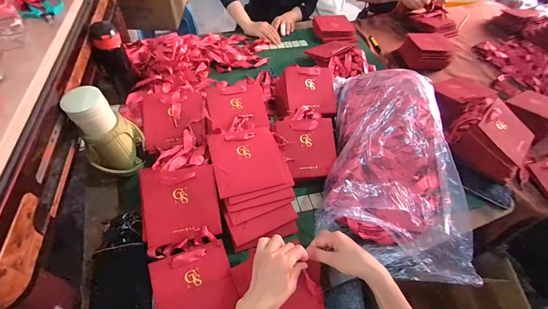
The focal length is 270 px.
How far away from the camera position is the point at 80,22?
0.600m

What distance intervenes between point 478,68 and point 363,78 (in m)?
0.563

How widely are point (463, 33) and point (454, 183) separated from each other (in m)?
0.977

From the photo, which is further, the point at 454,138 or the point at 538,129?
the point at 538,129

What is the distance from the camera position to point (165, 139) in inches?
25.07

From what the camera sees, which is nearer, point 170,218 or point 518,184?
point 170,218

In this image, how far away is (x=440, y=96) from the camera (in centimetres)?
78.4

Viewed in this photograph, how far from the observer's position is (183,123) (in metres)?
0.655

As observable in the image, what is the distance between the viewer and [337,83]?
80.9 centimetres

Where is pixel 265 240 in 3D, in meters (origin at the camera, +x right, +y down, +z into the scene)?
(-0.014, 0.149, 0.469)

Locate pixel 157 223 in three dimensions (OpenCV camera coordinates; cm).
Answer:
(-22.8, 13.4, 53.1)

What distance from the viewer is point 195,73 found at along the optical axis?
841 mm

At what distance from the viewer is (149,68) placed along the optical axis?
0.783 meters

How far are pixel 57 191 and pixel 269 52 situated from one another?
790mm

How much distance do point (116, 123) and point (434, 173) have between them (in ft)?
2.298

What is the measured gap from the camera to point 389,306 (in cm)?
42.9

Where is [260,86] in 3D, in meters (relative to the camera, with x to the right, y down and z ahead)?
(-0.043, -0.216, 0.862)

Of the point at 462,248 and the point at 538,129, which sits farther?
the point at 538,129

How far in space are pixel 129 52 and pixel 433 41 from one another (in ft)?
3.350

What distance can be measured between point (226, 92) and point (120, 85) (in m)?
0.309

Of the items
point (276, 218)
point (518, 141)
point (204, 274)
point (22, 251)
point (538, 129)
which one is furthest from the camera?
point (538, 129)

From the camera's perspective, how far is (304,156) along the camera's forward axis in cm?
64.1

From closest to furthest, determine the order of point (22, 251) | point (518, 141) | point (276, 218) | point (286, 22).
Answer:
point (22, 251)
point (276, 218)
point (518, 141)
point (286, 22)
